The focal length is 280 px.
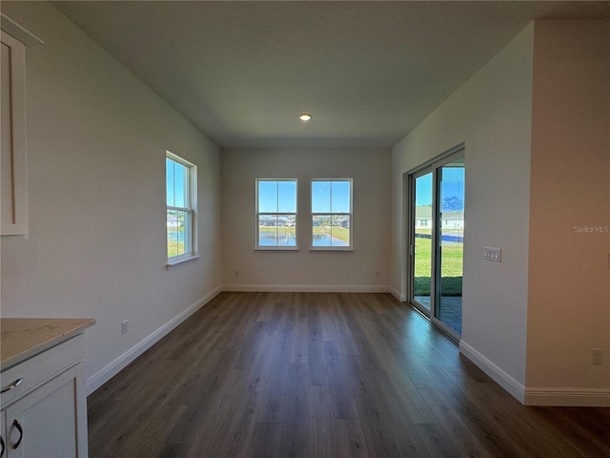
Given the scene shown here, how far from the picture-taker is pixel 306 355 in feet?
9.21

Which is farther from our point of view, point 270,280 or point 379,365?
point 270,280

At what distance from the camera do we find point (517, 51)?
2119mm

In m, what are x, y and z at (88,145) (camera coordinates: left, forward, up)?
(1.67, 2.13, 0.64)

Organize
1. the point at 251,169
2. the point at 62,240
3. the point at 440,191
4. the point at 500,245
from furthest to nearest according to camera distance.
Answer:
the point at 251,169 → the point at 440,191 → the point at 500,245 → the point at 62,240

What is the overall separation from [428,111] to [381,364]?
3054mm

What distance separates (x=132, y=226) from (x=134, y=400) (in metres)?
1.49

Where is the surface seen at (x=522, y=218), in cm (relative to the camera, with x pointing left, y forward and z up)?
(-164, 208, 8)

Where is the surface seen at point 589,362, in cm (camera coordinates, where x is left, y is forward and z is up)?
(-209, 204, -98)

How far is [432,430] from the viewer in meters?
1.79

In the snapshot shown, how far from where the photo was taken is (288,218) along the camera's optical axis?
5.46m

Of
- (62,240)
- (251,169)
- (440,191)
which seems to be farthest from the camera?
(251,169)

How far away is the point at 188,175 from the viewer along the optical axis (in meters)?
4.23

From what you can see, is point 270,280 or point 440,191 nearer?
point 440,191

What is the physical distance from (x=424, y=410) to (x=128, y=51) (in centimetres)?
363

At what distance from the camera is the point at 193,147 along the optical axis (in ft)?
13.4

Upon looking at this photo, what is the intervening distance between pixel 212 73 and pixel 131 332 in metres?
2.59

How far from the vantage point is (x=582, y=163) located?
6.50ft

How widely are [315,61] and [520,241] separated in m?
2.22

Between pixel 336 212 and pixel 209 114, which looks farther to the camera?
pixel 336 212

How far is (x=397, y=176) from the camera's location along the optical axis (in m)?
4.97

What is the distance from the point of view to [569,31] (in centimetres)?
197

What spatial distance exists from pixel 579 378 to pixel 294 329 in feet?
8.57
